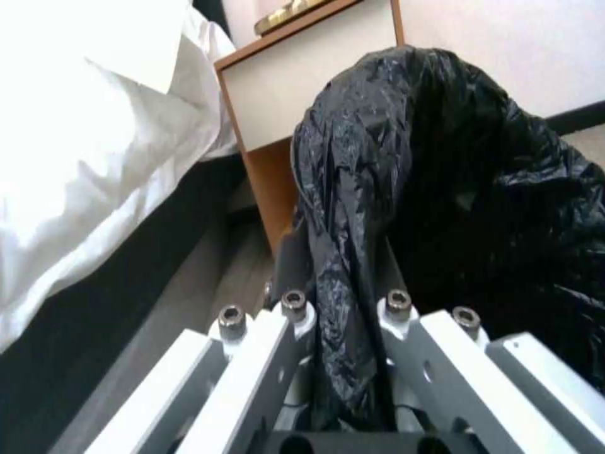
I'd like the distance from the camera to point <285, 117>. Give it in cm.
About 66.9cm
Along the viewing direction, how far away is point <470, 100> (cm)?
About 15.8cm
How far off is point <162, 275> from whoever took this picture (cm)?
About 57.2cm
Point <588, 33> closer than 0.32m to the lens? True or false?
False
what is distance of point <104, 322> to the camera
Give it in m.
About 0.444m
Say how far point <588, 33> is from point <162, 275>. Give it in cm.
About 106.8cm
